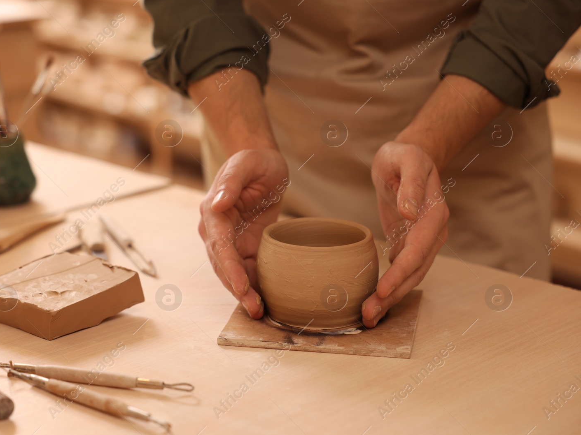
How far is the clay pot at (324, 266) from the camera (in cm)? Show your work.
Edges: (256, 271), (378, 271)
Actual size parallel to the image plane: about 10.5 cm
Apparent size = 378 - 256 = 122 px
Focal length: about 1590 px
Distance = focal length * actual size / apparent size = 1590 * 10.5 / 122 = 136.8 cm
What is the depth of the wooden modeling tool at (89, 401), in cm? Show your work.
Edges: (9, 369), (168, 428)
Actual size parallel to the image plane: about 13.7 cm
Apparent size = sqrt((168 - 9)^2 + (428 - 369)^2) = 170 px
Distance = focal length * actual size / apparent size = 1590 * 13.7 / 170 = 128.1 cm
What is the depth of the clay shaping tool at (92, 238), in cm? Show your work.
Edges: (94, 217), (100, 257)
Actual size parallel to the image plane: about 4.0 cm
Apparent size = sqrt((100 - 94)^2 + (257 - 217)^2) = 40 px
Distance = focal length * actual size / apparent size = 1590 * 4.0 / 40 = 159.0 cm
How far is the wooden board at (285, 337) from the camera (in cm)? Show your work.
Edges: (226, 323), (416, 323)
Actual size parallel to the image plane: about 16.4 cm
Apparent size = 416 - 226 = 190 px
Distance = focal length * actual size / apparent size = 1590 * 16.4 / 190 = 137.2 cm
